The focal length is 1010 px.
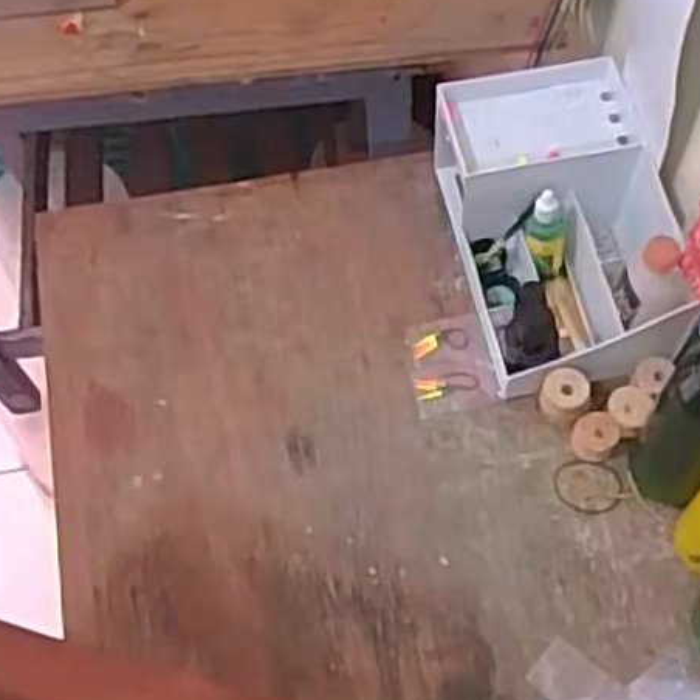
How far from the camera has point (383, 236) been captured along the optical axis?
84.5cm

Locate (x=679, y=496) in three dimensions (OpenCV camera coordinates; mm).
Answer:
(237, 105, 707)

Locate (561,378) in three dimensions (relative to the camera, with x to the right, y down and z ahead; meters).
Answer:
(0.155, 0.021, 0.733)

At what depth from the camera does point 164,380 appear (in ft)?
2.612

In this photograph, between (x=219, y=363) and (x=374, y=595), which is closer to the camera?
(x=374, y=595)

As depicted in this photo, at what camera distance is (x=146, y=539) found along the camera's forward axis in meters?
0.739

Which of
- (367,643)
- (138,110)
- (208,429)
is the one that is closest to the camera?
(367,643)

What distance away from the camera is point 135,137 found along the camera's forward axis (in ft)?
4.990

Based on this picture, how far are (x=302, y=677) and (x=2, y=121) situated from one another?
520 millimetres

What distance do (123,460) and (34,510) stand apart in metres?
0.844

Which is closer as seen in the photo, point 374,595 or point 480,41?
point 374,595

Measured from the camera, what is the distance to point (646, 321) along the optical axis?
0.704m

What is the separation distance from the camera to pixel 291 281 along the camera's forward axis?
0.833 metres

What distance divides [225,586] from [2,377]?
0.651 metres

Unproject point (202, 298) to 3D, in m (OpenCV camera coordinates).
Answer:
(-0.117, -0.040, 0.826)

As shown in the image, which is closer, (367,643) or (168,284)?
(367,643)

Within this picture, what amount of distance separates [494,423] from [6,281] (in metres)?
1.137

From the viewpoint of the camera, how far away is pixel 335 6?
2.809 ft

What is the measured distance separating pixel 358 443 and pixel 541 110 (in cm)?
30.1

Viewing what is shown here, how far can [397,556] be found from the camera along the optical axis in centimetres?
72.0

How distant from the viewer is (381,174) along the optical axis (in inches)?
34.30

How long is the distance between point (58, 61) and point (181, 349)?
0.257 metres

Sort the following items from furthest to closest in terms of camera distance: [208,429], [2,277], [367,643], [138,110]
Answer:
[2,277]
[138,110]
[208,429]
[367,643]
